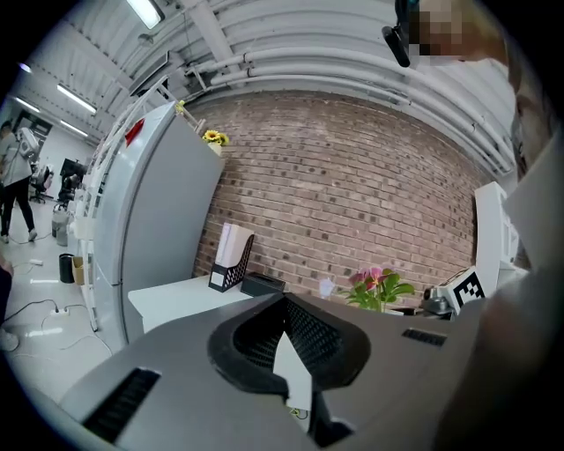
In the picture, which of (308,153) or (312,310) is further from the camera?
(308,153)

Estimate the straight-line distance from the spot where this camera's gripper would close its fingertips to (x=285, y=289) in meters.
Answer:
0.753

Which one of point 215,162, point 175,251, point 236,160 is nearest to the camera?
point 175,251

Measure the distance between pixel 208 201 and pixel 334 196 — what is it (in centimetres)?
85.6

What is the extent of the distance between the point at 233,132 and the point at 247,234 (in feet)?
3.305

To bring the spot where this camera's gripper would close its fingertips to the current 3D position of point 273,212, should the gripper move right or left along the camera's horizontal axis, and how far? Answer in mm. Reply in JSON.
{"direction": "left", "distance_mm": 62}

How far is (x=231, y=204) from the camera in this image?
930 mm

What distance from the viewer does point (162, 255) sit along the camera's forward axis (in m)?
0.569

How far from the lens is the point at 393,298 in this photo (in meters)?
0.168

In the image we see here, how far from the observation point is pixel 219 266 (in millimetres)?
591

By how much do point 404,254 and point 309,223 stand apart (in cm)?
67.3

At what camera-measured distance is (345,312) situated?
7.3 cm

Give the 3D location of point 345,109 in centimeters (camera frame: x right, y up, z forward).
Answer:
(58.3, 105.2, 91.1)

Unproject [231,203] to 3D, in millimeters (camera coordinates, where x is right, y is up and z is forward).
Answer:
(-370, 154, 931)

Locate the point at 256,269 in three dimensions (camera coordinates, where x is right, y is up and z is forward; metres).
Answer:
(-0.167, -0.293, 0.826)

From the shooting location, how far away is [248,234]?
0.765 metres

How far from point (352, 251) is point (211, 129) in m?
1.704

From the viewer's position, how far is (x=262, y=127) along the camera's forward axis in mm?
1010

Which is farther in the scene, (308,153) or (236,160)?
(236,160)

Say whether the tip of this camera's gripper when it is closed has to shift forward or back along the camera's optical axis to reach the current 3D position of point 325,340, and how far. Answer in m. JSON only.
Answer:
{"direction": "back", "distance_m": 0.052}

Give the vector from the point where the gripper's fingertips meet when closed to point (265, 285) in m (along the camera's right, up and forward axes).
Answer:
(-0.088, -0.250, 0.511)

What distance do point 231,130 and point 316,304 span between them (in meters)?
1.464

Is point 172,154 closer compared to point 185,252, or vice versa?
point 172,154

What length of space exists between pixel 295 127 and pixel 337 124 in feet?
1.163

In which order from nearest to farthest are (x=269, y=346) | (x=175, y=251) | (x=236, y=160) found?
(x=269, y=346)
(x=175, y=251)
(x=236, y=160)

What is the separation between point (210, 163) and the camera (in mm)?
771

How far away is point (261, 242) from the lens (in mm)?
848
